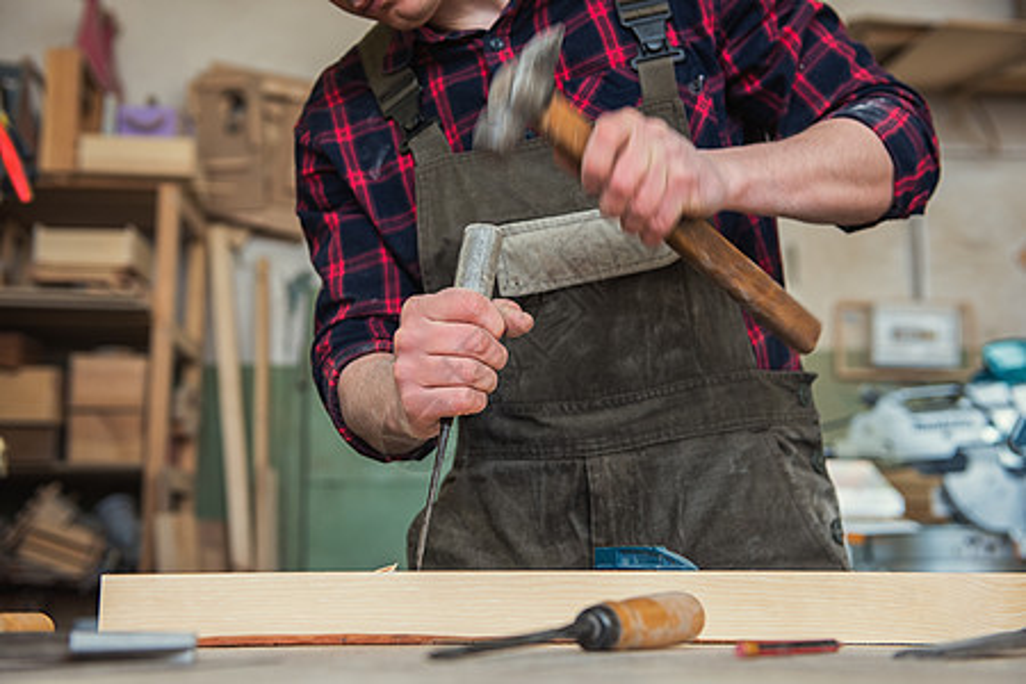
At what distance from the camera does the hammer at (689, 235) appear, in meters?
Estimated at 1.281 meters.
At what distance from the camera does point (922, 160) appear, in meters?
Estimated at 1.368 meters.
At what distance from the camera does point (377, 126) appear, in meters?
Estimated at 1.536 meters.
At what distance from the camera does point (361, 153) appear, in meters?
Estimated at 1.530 meters.
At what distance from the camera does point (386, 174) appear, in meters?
Estimated at 1.529 meters.
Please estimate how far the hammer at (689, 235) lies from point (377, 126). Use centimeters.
About 38.2 centimeters, straight-line.
